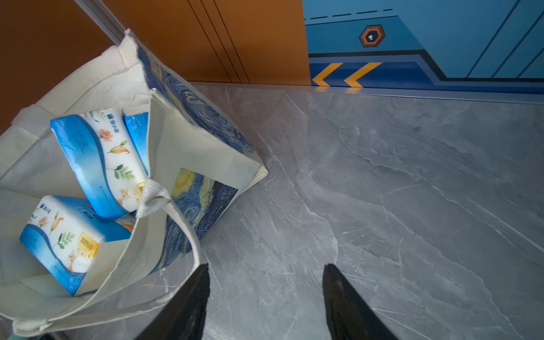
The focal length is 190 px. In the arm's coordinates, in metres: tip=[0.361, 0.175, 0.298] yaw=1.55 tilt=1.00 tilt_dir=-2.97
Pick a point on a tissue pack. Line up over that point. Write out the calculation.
Tissue pack: pixel (93, 137)
Spot straight below the gripper: (314, 279)
Offset right in the image ≈ -0.231 m
Offset up in the image ≈ 0.140 m
Image right, in the arm's axes = (cos(yaw), sin(yaw)) = (cos(1.55), sin(1.55)) = (0.021, 1.000)
Image up, in the arm's axes = (-sin(yaw), cos(yaw)) = (-1.000, 0.021)
Move = offset right × image right + offset up × image up = -0.231 × (0.021, 1.000) + 0.140 × (-1.000, 0.021) = (-0.145, -0.228) m
Goal = tip + move = (0.361, 0.175) + (-0.145, -0.228) = (0.216, -0.053) m
Length of the move = √((-0.145)² + (-0.228)²) = 0.270 m
Already lined up (within 0.02 m)? 0.270 ≥ 0.02, so no
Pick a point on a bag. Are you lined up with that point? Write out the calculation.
Bag: pixel (197, 143)
Spot straight below the gripper: (314, 279)
Offset right in the image ≈ -0.127 m
Offset up in the image ≈ 0.153 m
Image right, in the arm's axes = (cos(yaw), sin(yaw)) = (cos(1.55), sin(1.55)) = (0.021, 1.000)
Image up, in the arm's axes = (-sin(yaw), cos(yaw)) = (-1.000, 0.021)
Move = offset right × image right + offset up × image up = -0.127 × (0.021, 1.000) + 0.153 × (-1.000, 0.021) = (-0.156, -0.124) m
Goal = tip + move = (0.361, 0.175) + (-0.156, -0.124) = (0.205, 0.051) m
Length of the move = √((-0.156)² + (-0.124)²) = 0.199 m
Lined up (within 0.02 m)? 0.199 ≥ 0.02, so no
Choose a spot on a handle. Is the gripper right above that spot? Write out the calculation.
Handle: pixel (155, 200)
Spot straight below the gripper: (314, 279)
Offset right in the image ≈ -0.129 m
Offset up in the image ≈ 0.062 m
Image right, in the arm's axes = (cos(yaw), sin(yaw)) = (cos(1.55), sin(1.55)) = (0.021, 1.000)
Image up, in the arm's axes = (-sin(yaw), cos(yaw)) = (-1.000, 0.021)
Move = offset right × image right + offset up × image up = -0.129 × (0.021, 1.000) + 0.062 × (-1.000, 0.021) = (-0.065, -0.128) m
Goal = tip + move = (0.361, 0.175) + (-0.065, -0.128) = (0.296, 0.047) m
Length of the move = √((-0.065)² + (-0.128)²) = 0.144 m
Lined up (within 0.02 m)? 0.144 ≥ 0.02, so no
